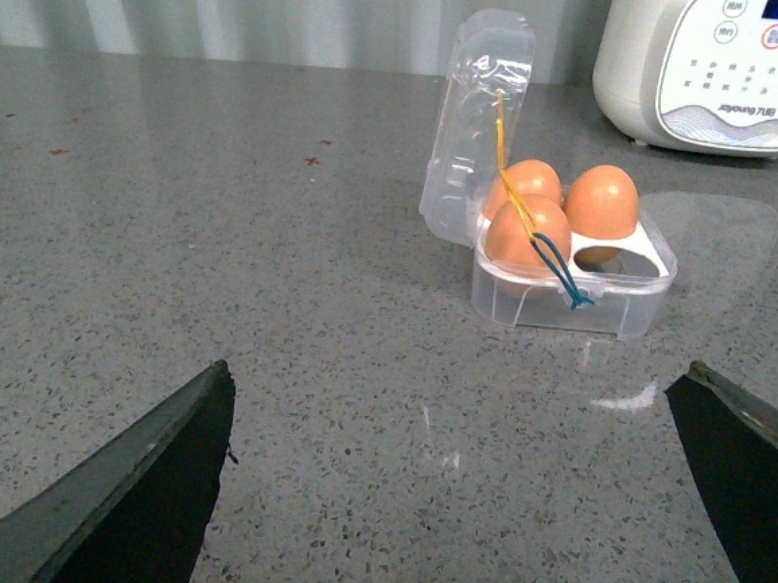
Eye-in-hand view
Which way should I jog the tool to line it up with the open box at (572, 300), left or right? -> right
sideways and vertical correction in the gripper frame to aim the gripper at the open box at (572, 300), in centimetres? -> right: 6.7, down: 6.4
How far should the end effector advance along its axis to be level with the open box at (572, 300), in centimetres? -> 12.4
